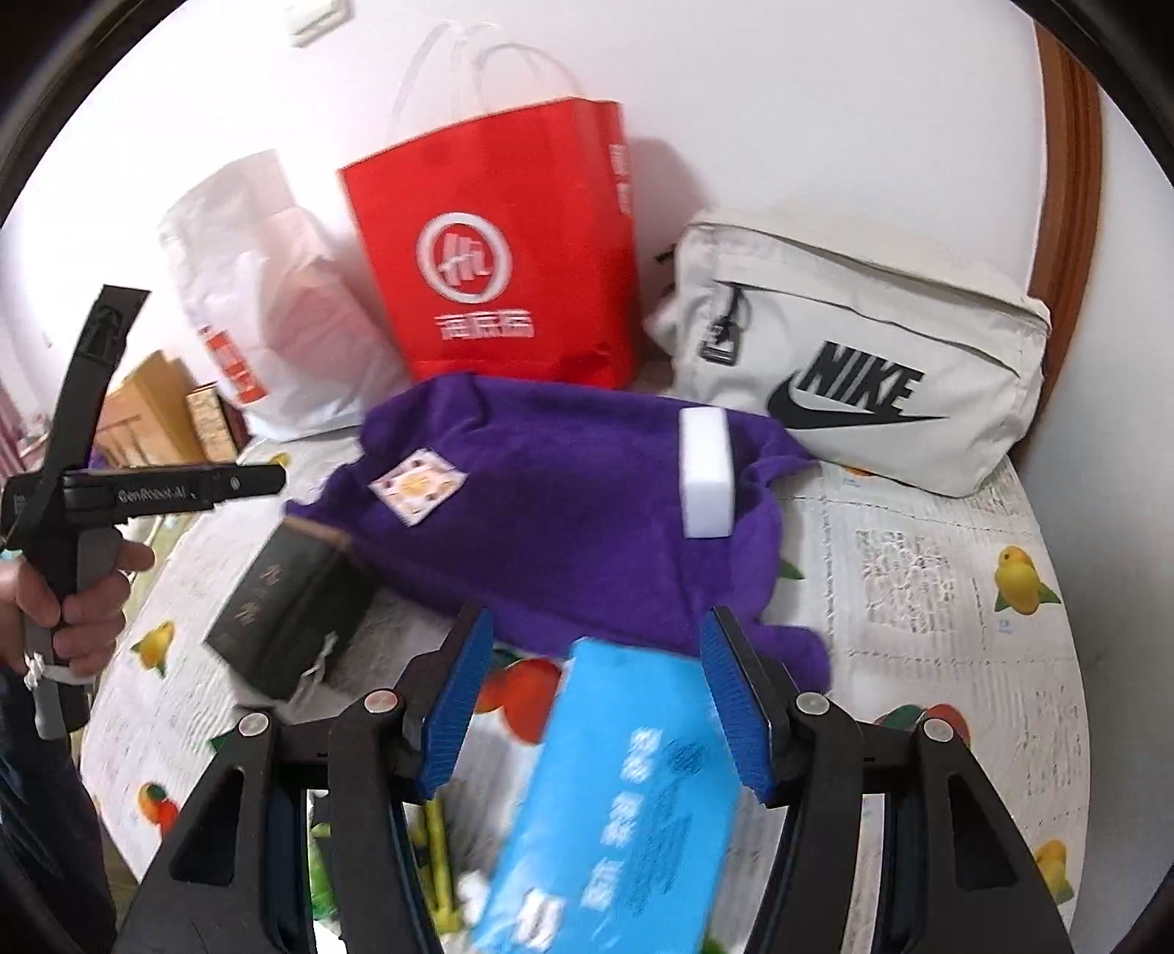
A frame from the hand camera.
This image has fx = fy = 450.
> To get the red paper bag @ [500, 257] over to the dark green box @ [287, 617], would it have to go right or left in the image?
left
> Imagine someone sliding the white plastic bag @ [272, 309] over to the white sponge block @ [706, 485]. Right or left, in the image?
right
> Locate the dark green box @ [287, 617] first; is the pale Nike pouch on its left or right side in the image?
right
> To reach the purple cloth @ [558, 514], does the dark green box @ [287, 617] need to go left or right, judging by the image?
right
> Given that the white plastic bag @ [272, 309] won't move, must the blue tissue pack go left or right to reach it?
left
